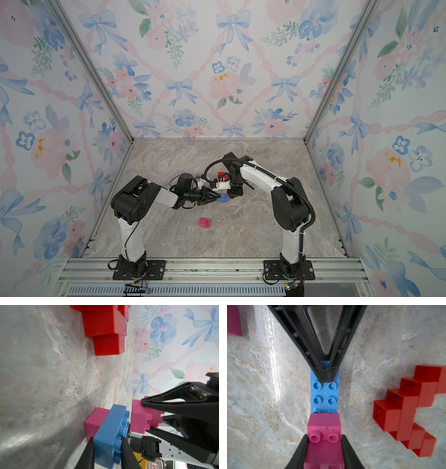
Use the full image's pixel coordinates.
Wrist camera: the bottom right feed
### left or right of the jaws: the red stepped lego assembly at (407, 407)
right

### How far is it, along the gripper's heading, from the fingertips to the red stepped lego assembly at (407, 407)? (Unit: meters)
0.033

